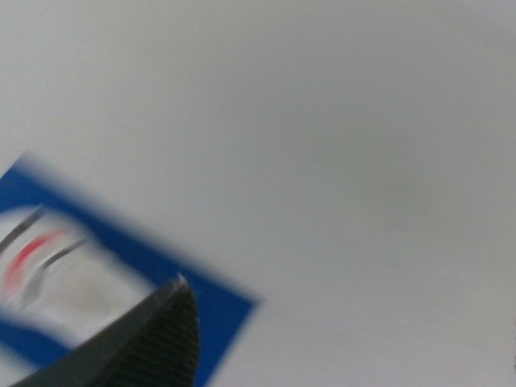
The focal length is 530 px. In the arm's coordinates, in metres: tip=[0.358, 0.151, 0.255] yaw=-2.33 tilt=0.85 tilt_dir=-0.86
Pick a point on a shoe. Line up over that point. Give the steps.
Shoe: at (42, 275)
Going straight down, the gripper lands: below the image
Offset right in the image ≈ -0.159 m
Offset up in the image ≈ 0.071 m
Image right, in the arm's axes = (cos(yaw), sin(yaw)) = (cos(-2.33), sin(-2.33)) = (-0.688, -0.725)
Image up, in the arm's axes = (-sin(yaw), cos(yaw)) = (0.725, -0.688)
Move = offset right * image right + offset up * image up = -0.159 * (-0.688, -0.725) + 0.071 * (0.725, -0.688) = (0.161, 0.066) m
Target = tip + move = (0.358, 0.151) + (0.161, 0.066) = (0.519, 0.217) m
Distance to move = sqrt(0.161^2 + 0.066^2) = 0.174 m
Lined up before moving (within 0.02 m)? 0.174 >= 0.02, so no
